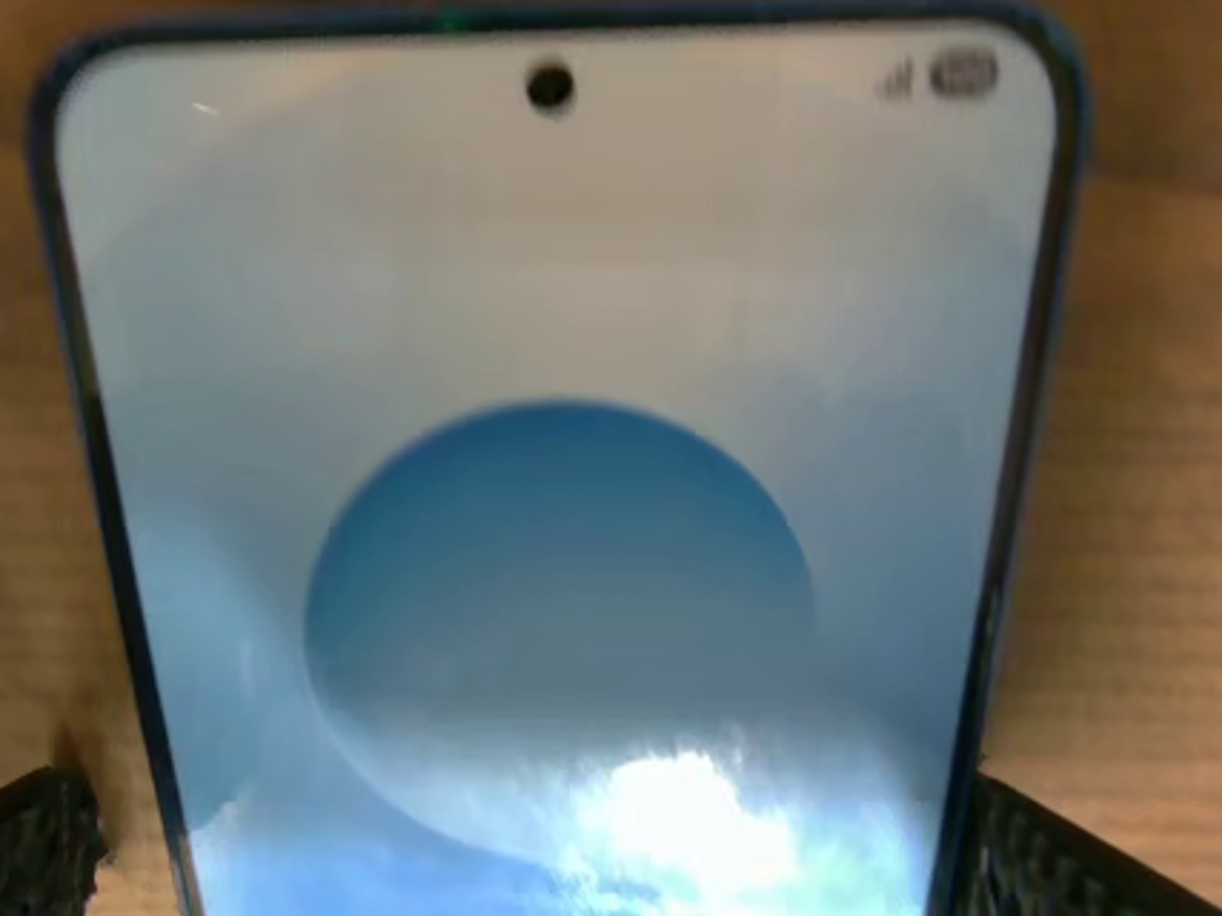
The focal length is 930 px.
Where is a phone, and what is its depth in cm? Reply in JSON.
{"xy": [559, 287], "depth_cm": 7.5}
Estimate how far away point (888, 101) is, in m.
0.071
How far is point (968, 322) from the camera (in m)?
0.077
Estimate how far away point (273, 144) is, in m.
0.072
